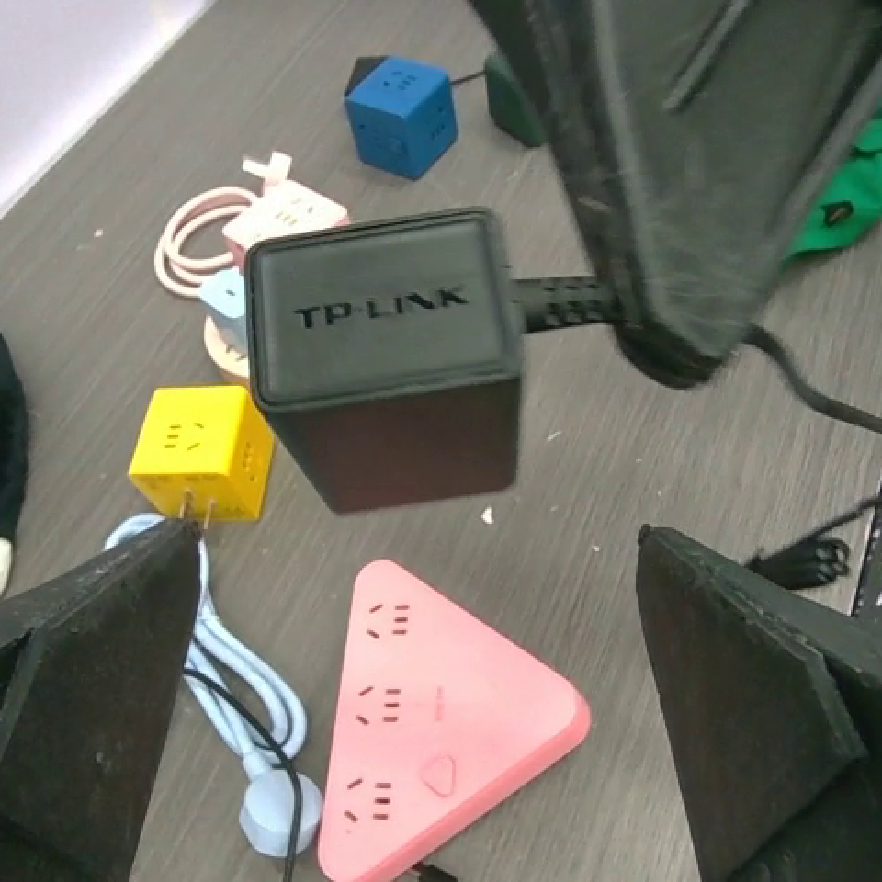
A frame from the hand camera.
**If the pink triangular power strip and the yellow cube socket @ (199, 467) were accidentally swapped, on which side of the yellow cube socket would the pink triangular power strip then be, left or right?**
Left.

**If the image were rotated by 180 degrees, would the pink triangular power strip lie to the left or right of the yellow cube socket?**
Left.

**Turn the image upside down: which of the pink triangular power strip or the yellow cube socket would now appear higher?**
The pink triangular power strip.

